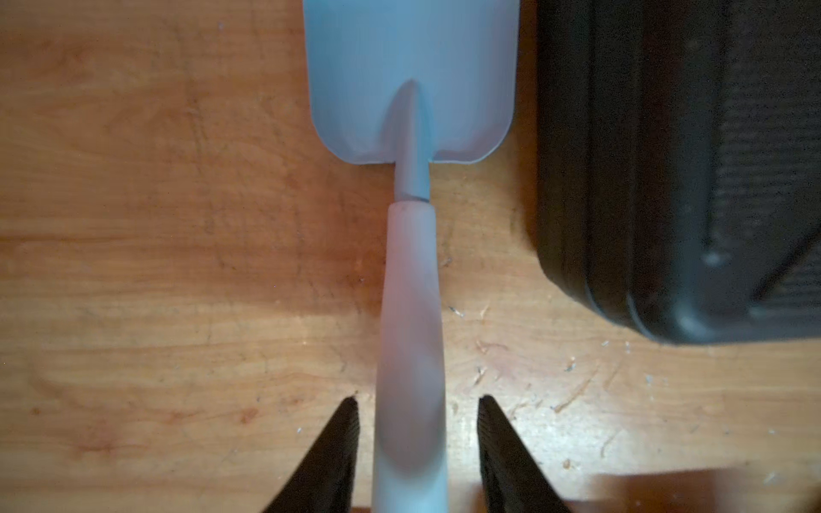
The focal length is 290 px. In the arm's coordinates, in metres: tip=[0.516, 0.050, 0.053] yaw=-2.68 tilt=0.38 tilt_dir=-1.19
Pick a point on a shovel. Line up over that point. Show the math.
Shovel: at (411, 65)
Going straight down, the gripper lands at: (415, 410)
Error right in the picture ≈ 0.000 m
Error up in the picture ≈ 0.113 m
Picture right, in the arm's axes = (cos(yaw), sin(yaw)) = (cos(-2.68), sin(-2.68)) = (-0.895, -0.445)
Picture up, in the arm's axes = (-sin(yaw), cos(yaw)) = (0.445, -0.895)
Move = error right × picture right + error up × picture up = 0.000 × (-0.895, -0.445) + 0.113 × (0.445, -0.895) = (0.050, -0.101) m
Target = tip + move = (0.516, 0.050) + (0.050, -0.101) = (0.566, -0.051) m
Distance to move = √(0.050² + (-0.101)²) = 0.113 m
Lined up before the move (within 0.02 m)? 0.113 ≥ 0.02, so no
